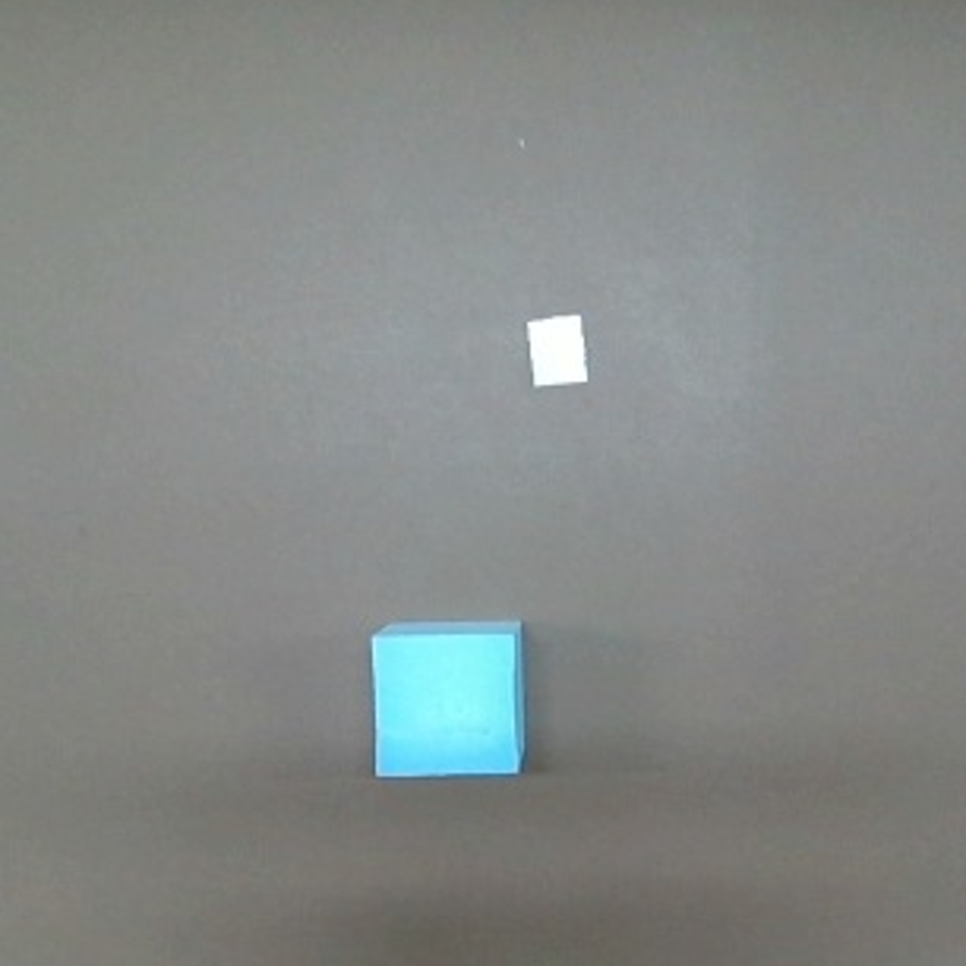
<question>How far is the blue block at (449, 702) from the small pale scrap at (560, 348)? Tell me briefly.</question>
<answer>Looks like 17.0 centimeters.</answer>
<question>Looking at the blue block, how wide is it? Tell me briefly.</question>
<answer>Around 6.3 centimeters, I'd say.</answer>
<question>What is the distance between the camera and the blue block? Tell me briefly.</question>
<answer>51.0 centimeters, roughly.</answer>
